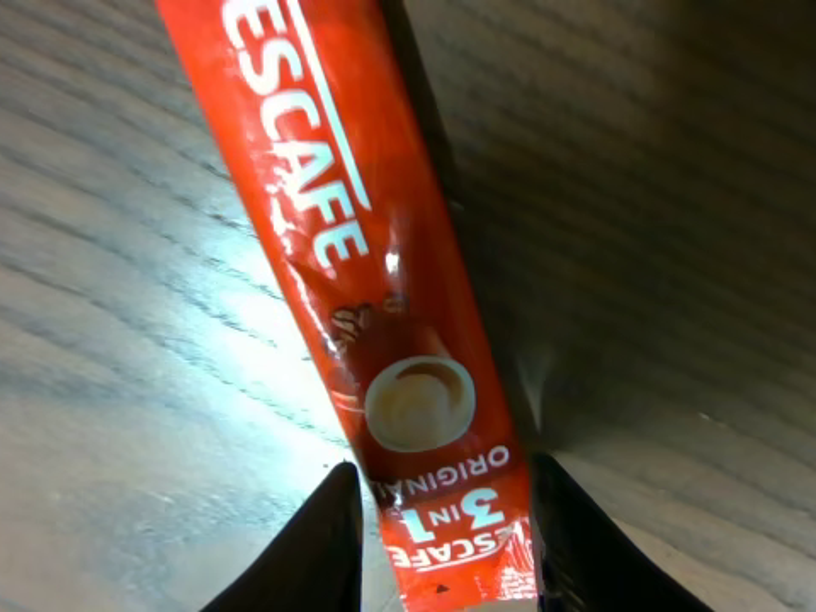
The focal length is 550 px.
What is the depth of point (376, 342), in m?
0.085
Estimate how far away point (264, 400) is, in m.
0.103
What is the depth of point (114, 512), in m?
0.115
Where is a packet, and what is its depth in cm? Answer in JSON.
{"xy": [288, 60], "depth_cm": 7.3}
